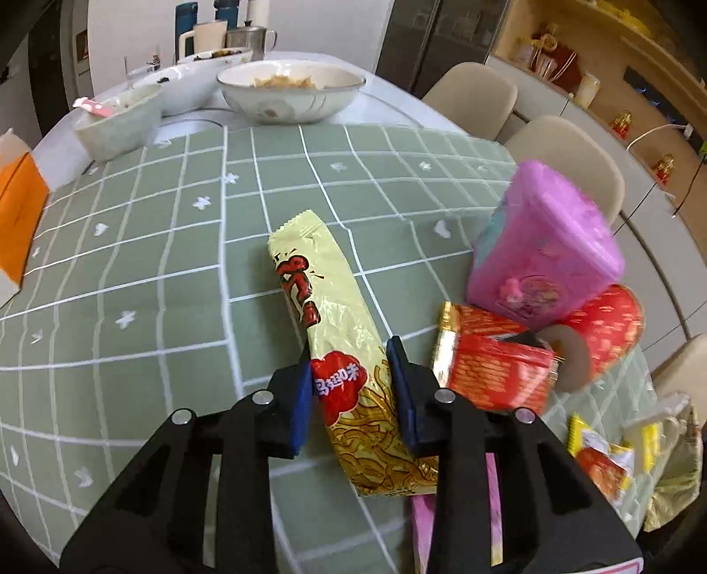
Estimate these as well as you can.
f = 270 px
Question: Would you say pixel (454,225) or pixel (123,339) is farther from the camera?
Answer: Pixel (454,225)

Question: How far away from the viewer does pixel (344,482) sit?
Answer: About 10.1 cm

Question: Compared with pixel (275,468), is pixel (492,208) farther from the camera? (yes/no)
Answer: Yes

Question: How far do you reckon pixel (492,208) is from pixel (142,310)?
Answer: About 31.2 cm

